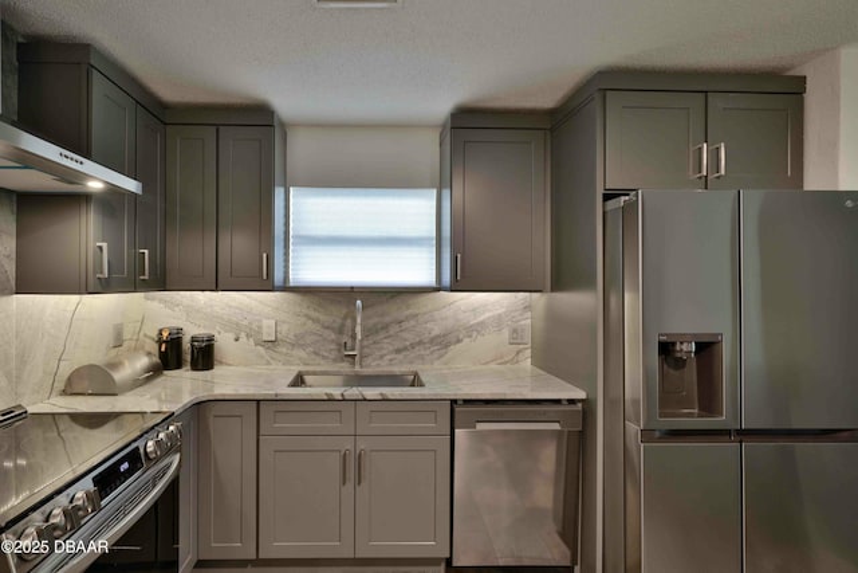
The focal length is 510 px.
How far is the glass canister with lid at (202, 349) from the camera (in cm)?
276.6
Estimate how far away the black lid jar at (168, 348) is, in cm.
277.3
